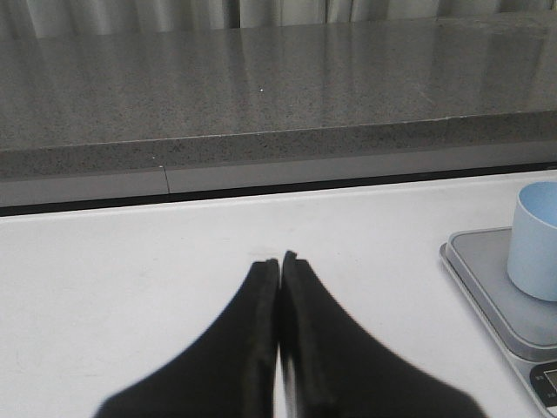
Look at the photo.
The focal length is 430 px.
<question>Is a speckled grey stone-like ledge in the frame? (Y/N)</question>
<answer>Y</answer>
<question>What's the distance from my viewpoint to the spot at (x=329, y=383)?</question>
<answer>6.3 cm</answer>
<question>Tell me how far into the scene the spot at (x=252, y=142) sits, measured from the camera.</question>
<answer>54.6 cm</answer>
